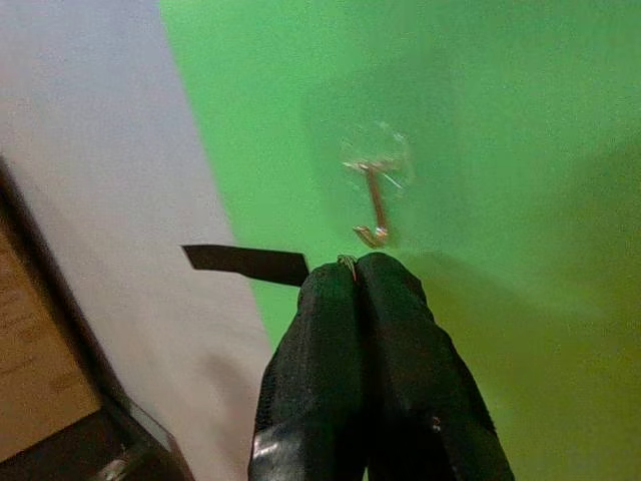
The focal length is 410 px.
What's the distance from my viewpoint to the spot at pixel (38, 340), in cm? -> 55.7cm
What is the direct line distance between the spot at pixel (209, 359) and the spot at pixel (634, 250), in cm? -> 27.7cm
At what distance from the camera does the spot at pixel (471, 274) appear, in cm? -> 10.7cm
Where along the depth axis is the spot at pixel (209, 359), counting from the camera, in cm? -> 29.9cm
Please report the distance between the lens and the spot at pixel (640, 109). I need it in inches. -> 2.8in
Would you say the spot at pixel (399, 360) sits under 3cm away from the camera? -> no
